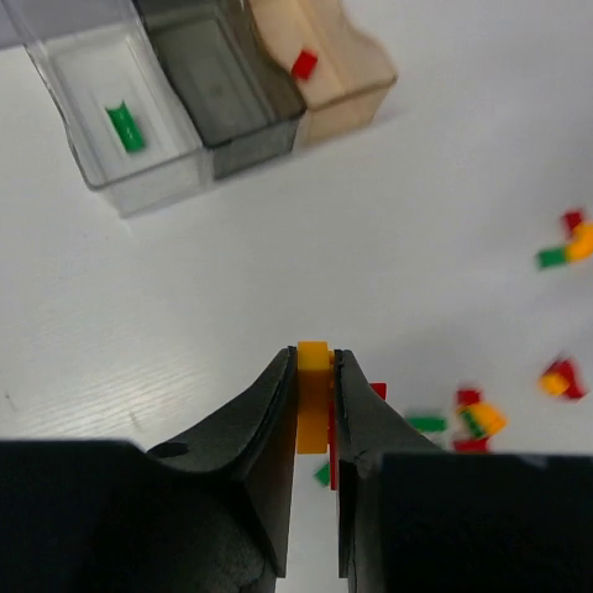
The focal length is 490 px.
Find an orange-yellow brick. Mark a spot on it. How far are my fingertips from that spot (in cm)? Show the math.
Where the fingertips would meet: pixel (316, 357), depth ≈ 14.9 cm
Orange-yellow brick: pixel (310, 393), depth ≈ 14.1 cm
Ahead = object depth - fingertip depth = 14.1 - 14.9 = -0.8 cm
Right of the fingertips ≈ -0.1 cm
Down from the fingertips ≈ 1.0 cm
Total distance = √(ahead² + right² + down²) = √((-0.8)² + (-0.1)² + 1.0²) = 1.3 cm
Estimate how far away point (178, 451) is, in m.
0.072
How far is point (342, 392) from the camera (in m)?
0.104
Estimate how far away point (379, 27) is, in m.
0.460
